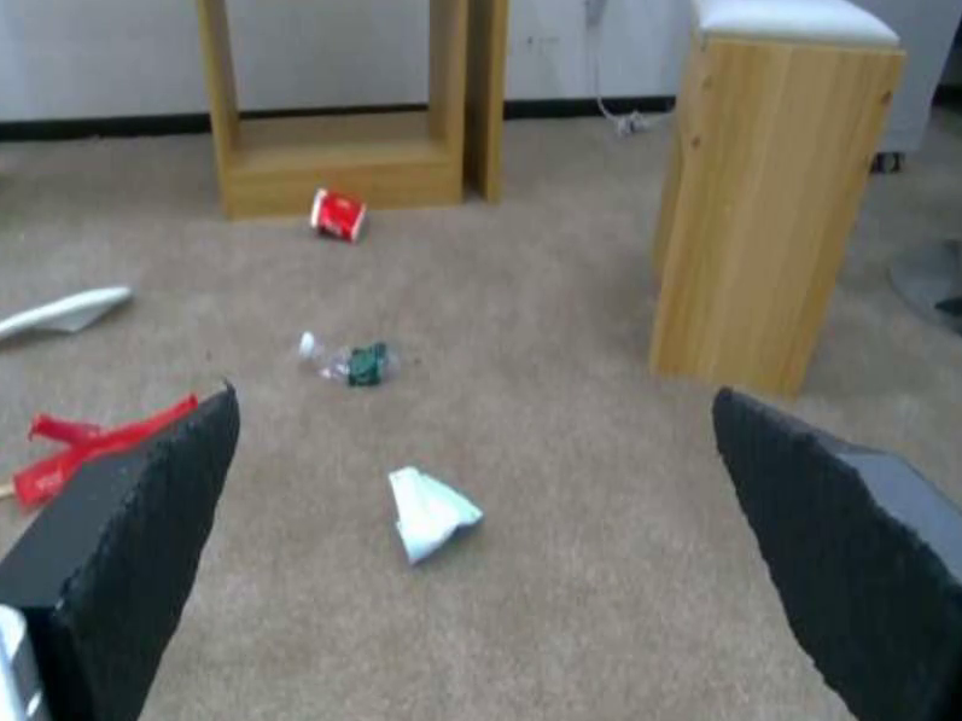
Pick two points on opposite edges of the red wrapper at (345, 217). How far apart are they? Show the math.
True size ≈ 11.6 cm
Edges: (313, 208), (363, 223)
Apparent size = √((363 − 313)² + (223 − 208)²) = 52 px
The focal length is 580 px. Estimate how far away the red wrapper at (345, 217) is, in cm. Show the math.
Distance = focal length × true size ÷ apparent size = 580 × 11.6 ÷ 52 = 129.4 cm
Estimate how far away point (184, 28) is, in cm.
179.0
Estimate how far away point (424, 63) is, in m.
1.924
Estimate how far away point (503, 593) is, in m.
0.671
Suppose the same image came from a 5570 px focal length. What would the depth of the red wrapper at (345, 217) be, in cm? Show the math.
Distance = focal length × true size ÷ apparent size = 5570 × 11.6 ÷ 52 = 1242.5 cm
